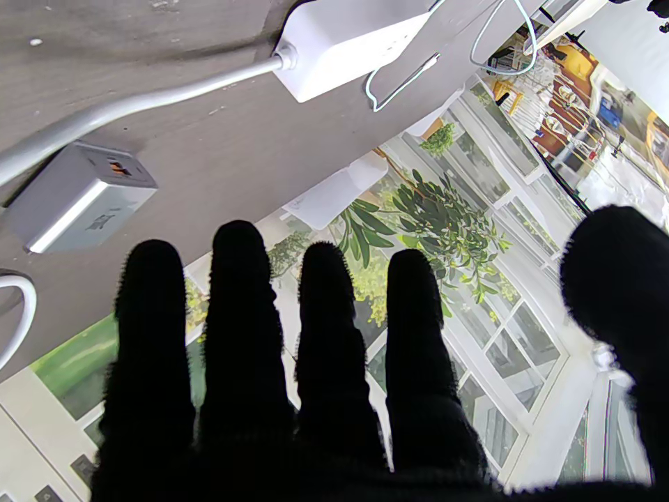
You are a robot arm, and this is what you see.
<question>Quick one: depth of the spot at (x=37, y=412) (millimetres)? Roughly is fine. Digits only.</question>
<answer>409</answer>
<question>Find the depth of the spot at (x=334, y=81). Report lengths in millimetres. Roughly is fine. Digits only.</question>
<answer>262</answer>
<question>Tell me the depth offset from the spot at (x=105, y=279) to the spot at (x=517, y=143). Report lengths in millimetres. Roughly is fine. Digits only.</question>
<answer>692</answer>
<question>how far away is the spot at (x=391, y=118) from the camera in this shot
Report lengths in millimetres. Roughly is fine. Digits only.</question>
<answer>671</answer>
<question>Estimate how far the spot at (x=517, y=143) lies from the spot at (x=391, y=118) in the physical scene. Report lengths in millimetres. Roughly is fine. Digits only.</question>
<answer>540</answer>
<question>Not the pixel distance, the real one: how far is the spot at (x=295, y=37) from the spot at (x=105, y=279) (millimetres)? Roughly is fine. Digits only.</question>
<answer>287</answer>
